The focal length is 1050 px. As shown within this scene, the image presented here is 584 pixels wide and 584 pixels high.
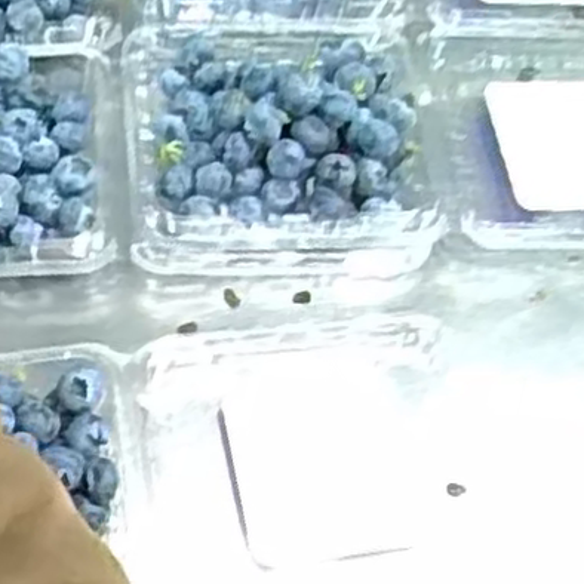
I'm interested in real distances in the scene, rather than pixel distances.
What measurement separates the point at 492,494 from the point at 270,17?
0.231 meters

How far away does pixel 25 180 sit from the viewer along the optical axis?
42.0 centimetres

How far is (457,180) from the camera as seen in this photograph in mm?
477

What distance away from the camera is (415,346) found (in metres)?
0.426

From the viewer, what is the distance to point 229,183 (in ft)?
1.438

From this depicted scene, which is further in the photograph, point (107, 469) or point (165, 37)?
point (165, 37)

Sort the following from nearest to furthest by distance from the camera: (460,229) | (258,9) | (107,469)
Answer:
(107,469) → (460,229) → (258,9)

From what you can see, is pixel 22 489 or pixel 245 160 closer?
pixel 22 489

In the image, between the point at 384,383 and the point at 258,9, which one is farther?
the point at 258,9

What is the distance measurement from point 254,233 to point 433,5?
15.1 cm

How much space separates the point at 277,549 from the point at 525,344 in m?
0.132

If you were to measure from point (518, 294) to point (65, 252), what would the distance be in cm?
18.8

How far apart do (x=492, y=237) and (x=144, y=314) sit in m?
0.148

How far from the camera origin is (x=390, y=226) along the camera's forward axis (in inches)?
17.20

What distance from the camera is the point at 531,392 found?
0.435 meters

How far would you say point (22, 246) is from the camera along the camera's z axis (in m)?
0.411

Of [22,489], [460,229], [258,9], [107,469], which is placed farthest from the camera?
[258,9]

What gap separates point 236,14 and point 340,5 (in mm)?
47

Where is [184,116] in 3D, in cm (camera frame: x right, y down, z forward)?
(-4.6, -7.4, 45.7)

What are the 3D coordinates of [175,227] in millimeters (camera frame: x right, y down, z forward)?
(-46, -25, 417)

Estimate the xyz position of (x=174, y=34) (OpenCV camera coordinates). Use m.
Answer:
(-0.052, -0.111, 0.470)

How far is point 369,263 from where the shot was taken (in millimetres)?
446

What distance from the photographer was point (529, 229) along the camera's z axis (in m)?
0.453
